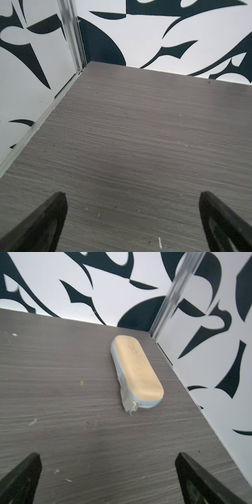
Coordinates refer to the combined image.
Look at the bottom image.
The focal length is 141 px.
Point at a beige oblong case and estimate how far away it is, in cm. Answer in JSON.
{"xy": [137, 369], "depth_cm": 27.5}
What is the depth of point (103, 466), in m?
0.191
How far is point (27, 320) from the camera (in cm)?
36.4
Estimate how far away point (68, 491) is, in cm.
16.4
